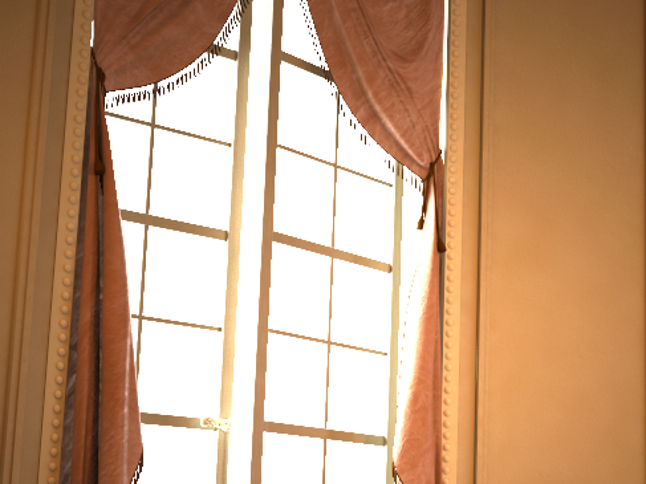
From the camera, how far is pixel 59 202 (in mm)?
3312

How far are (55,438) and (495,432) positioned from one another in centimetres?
154

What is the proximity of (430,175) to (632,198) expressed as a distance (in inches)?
31.2

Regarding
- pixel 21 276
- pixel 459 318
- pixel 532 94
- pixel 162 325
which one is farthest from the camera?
pixel 532 94

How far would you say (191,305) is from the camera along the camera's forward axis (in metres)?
3.78

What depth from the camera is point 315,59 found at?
13.6ft

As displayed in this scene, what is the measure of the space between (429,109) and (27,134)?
1491mm

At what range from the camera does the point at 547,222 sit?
166 inches

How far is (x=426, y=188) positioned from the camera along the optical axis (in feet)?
13.5

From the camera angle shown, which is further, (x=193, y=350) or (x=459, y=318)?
(x=459, y=318)

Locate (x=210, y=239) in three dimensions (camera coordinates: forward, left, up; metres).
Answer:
(3.87, 0.36, 0.01)

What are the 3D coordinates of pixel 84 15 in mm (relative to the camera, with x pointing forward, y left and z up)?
(3467, 671, 634)

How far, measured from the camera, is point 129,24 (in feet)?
11.7

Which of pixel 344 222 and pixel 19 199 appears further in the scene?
pixel 344 222

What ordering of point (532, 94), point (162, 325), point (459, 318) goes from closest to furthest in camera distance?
point (162, 325), point (459, 318), point (532, 94)

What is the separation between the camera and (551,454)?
158 inches

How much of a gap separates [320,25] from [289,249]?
0.76 meters

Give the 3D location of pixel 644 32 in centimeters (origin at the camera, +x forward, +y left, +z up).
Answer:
(449, -122, 79)

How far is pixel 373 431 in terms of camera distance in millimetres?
4048

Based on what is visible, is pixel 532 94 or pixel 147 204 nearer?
pixel 147 204

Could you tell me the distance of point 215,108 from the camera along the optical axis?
3981 millimetres

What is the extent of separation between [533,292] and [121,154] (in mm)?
1488

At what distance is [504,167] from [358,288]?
683 millimetres
